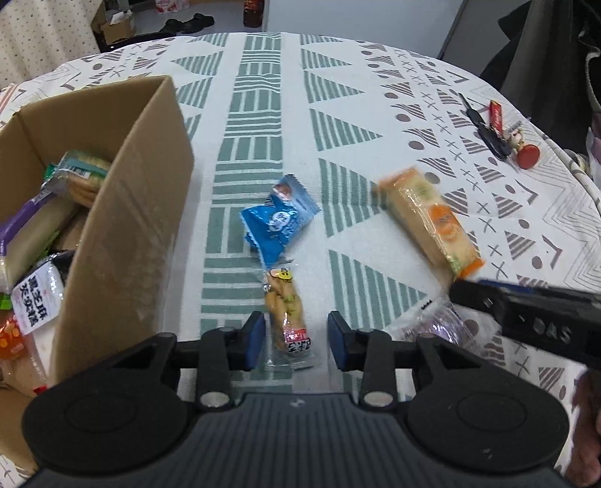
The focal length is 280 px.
For this image, determine the depth of the open cardboard box @ (132, 210). Give it in centimeters. A rough figure will do. Number only.
11

Is the camera more than 20 cm away from the narrow yellow snack packet @ (286, 315)? True or false?
False.

How much distance lies between the narrow yellow snack packet @ (286, 315) and the blue packet @ (280, 222), point to point (centimeters)? A rough figure will do. Number only.
6

